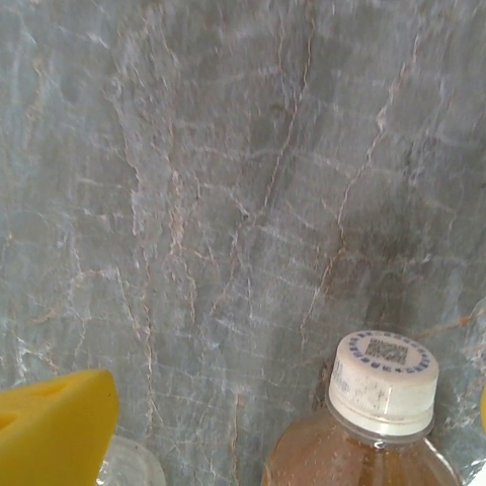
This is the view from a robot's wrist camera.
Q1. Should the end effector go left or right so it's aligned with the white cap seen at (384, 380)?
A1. Right

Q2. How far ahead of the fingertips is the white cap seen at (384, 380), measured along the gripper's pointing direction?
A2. 0.008 m

